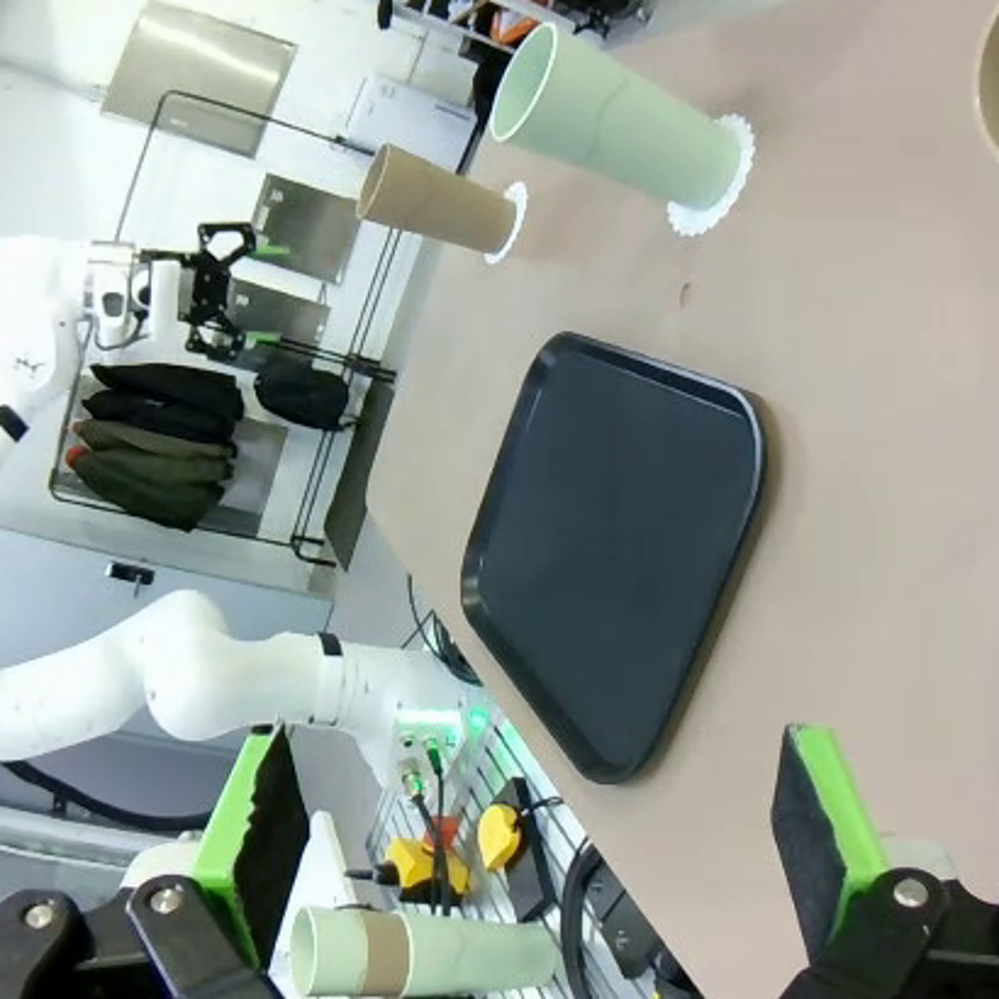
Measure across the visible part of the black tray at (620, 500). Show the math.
Actual size ≈ 26.5 cm
Edges: (541, 720), (669, 367)
Apparent size = √((669 − 541)² + (720 − 367)²) = 375 px
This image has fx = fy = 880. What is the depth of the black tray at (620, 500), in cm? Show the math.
Depth = focal length × actual size / apparent size = 880 × 26.5 / 375 = 62.2 cm
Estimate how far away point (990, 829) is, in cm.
31.0
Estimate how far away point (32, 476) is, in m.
3.938
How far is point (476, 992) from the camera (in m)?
0.768
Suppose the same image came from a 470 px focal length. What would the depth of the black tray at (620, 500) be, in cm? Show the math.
Depth = focal length × actual size / apparent size = 470 × 26.5 / 375 = 33.2 cm
